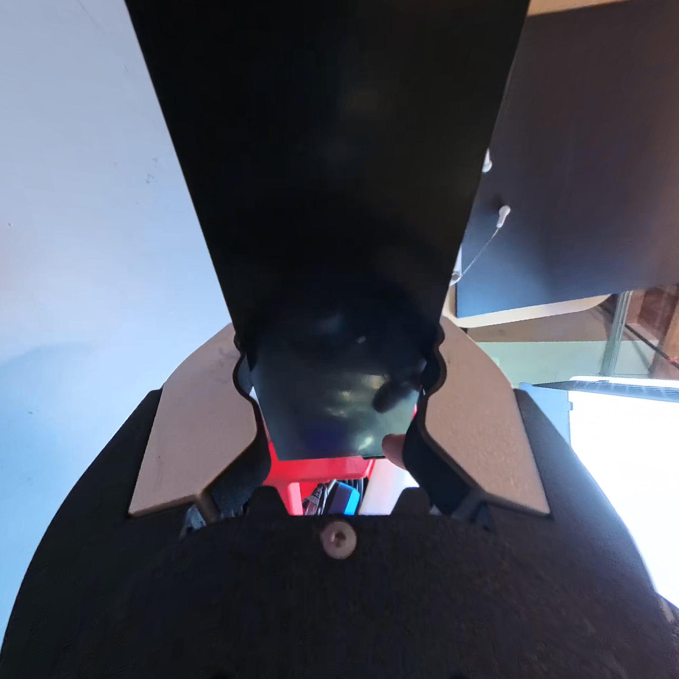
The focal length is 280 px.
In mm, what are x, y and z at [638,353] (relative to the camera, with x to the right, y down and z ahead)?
(4103, 192, 3909)

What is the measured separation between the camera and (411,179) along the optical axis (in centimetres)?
7.0

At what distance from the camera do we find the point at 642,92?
0.292 m

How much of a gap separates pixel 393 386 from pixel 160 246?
0.506 feet

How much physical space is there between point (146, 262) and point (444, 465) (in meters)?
0.176

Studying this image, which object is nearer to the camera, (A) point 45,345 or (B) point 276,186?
(B) point 276,186

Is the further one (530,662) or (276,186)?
(276,186)

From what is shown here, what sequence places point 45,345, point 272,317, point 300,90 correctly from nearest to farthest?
point 300,90
point 272,317
point 45,345

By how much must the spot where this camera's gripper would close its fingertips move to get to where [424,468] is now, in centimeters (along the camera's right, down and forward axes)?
(2.2, 4.1, -7.3)

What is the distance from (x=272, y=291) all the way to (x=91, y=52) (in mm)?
161

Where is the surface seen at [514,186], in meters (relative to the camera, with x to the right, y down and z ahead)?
(0.193, -0.169, 0.315)

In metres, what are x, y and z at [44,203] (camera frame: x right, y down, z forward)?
(-0.123, -0.057, 0.119)

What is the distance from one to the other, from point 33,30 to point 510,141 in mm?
364

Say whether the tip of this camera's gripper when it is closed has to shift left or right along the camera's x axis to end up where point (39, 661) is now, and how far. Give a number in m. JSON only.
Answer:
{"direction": "left", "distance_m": 0.042}

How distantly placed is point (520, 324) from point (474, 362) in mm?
5634

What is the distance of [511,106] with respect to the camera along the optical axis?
11.33 inches

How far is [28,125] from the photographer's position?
11.4cm

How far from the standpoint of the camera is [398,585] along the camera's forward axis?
1.74 inches

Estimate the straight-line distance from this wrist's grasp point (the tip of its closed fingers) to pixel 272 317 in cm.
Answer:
5.3

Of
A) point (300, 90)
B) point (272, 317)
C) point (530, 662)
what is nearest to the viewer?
point (530, 662)

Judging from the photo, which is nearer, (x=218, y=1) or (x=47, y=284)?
(x=218, y=1)

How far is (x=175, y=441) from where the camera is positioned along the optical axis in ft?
0.233

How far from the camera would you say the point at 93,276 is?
0.135 meters

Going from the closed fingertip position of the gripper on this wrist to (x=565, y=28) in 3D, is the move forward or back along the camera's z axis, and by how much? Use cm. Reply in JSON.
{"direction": "forward", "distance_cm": 12.6}

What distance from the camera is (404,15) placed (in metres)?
0.052

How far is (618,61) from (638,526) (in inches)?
21.33

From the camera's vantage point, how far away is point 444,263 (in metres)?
0.086
